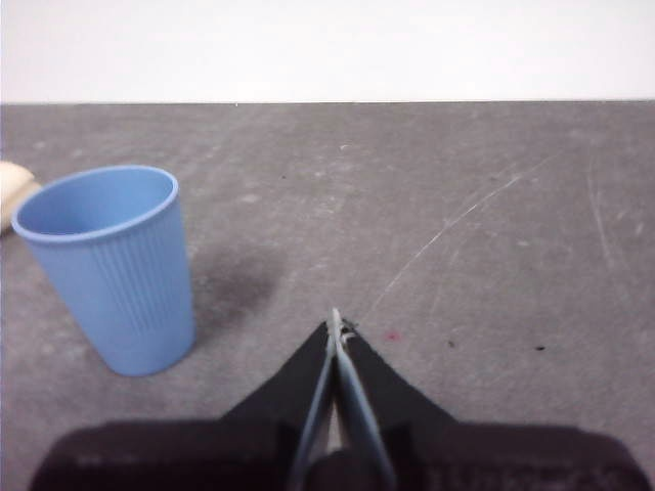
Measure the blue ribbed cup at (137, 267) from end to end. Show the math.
Physical span ≈ 12.4 cm
Endpoints: (74, 174), (190, 346)
Apparent span = √((190 − 74)² + (346 − 174)²) = 207 px
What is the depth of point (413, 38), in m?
0.67
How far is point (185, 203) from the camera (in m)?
0.47
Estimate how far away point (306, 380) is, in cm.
9.3
